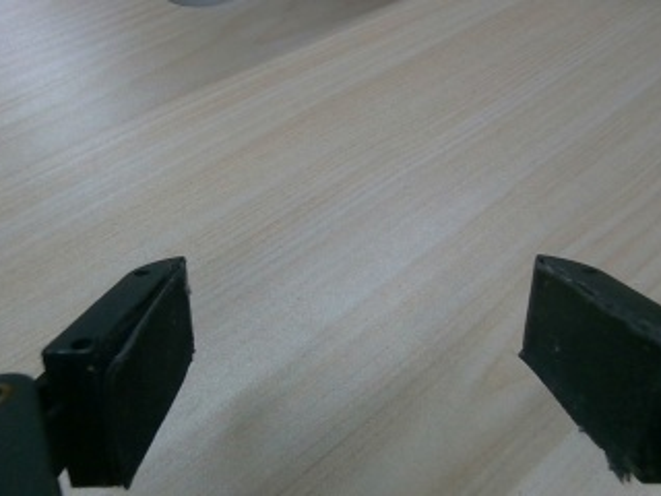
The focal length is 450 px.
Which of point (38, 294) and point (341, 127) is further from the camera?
point (341, 127)

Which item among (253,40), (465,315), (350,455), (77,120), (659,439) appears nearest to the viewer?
(659,439)

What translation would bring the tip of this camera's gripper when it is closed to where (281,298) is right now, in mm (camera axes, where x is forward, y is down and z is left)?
(27, 8, 23)

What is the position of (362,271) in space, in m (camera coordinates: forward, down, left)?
(0.147, 0.008, -0.010)

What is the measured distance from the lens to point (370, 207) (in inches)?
6.37

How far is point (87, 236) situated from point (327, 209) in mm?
82

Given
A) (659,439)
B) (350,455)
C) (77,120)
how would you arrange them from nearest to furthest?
1. (659,439)
2. (350,455)
3. (77,120)

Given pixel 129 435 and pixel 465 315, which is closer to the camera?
pixel 129 435

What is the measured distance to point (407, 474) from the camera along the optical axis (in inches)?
4.55

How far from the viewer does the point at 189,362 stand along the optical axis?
94mm

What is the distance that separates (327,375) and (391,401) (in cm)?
1.9

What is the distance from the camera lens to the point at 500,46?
220 millimetres

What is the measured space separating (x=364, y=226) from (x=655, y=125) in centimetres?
14.1

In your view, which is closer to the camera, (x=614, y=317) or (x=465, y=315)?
(x=614, y=317)

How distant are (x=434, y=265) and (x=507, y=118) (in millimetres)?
84

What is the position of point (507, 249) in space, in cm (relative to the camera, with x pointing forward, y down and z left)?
(15.5, 0.0, -6.1)

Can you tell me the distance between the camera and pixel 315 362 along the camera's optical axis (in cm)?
13.0

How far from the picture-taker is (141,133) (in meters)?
0.18

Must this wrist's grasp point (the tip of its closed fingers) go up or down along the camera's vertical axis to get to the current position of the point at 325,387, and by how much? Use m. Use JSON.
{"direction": "down", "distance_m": 0.032}

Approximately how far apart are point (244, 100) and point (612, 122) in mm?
158

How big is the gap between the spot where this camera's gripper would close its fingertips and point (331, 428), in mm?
42

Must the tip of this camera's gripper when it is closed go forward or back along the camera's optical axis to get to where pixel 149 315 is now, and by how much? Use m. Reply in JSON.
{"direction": "back", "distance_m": 0.039}

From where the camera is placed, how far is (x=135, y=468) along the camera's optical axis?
0.07 meters

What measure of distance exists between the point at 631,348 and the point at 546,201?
11.1 centimetres

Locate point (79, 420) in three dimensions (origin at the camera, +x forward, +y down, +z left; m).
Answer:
(0.063, 0.025, 0.036)

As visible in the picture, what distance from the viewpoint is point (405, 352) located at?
133 millimetres

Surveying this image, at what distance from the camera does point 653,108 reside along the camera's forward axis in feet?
0.65
